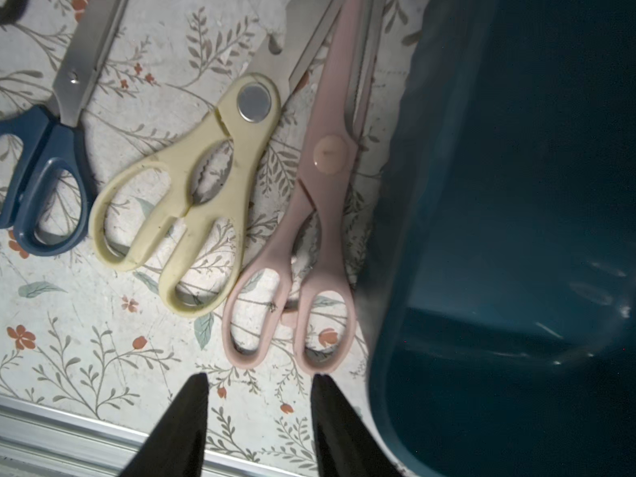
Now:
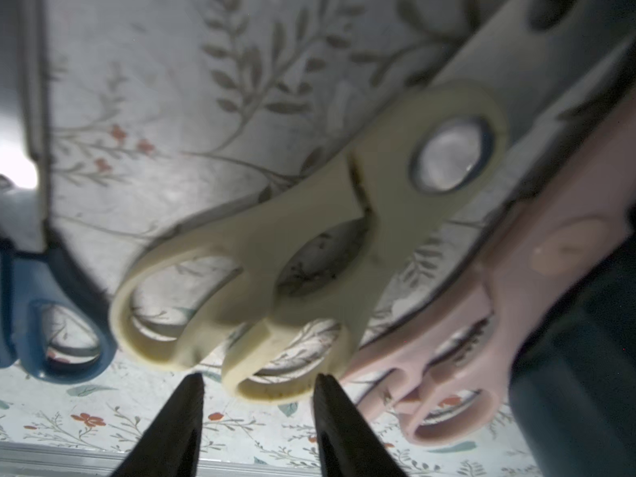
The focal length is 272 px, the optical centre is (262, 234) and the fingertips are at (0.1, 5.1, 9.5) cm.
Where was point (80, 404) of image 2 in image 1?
[24, 309]
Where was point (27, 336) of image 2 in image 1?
[31, 199]
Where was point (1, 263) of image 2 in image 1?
[47, 127]
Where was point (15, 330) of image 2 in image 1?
[27, 189]
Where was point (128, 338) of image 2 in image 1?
[97, 229]
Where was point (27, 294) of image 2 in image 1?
[51, 156]
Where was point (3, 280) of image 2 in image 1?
[40, 142]
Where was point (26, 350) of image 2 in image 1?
[24, 212]
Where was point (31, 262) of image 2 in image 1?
[65, 129]
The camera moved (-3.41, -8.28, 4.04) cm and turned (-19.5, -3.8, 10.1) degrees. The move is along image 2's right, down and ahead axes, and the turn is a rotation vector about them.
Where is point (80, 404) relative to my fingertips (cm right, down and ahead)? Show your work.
Same point in image 1: (24, 309)
Lens distortion: small
Corrected for the turn = (24, 309) rotated by (19.5, 3.8, -10.1) degrees = (73, 248)
Disparity in y = 248 - 404 = -156 px
Pixels from centre = 248 - 234 = 14 px
Depth = (focal length × move down - pixels from centre × move ahead) / disparity = (272 × (-8.28) - 14 × 4.04) / (-156) = (-2252.16 - 56.56) / (-156) = -2308.72 / (-156) = 14.8 cm
Right of the camera ≈ -9.9 cm
Down from the camera ≈ 8.7 cm
From the fingertips = (right, down, depth) - fingertips = (-9.9, 8.7, 14.8) - (0.1, 5.1, 9.5) = (-10.0, 3.6, 5.3) cm
If I closed now, would that point be between the fingertips? no
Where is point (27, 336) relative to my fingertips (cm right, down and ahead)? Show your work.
Same point in image 1: (31, 199)
Lens distortion: small
Corrected for the turn = (31, 199) rotated by (19.5, 3.8, -10.1) degrees = (33, 145)
Disparity in y = 145 - 336 = -191 px
Pixels from centre = 145 - 234 = -89 px
Depth = (focal length × move down - pixels from centre × move ahead) / disparity = (272 × (-8.28) - (-89) × 4.04) / (-191) = (-2252.16 - (-359.56)) / (-191) = -1892.6 / (-191) = 9.9 cm
Right of the camera ≈ -8.6 cm
Down from the camera ≈ 3.5 cm
From the fingertips = (right, down, depth) - fingertips = (-8.6, 3.5, 9.9) - (0.1, 5.1, 9.5) = (-8.7, -1.6, 0.4) cm
If I closed now, would that point be between the fingertips? no
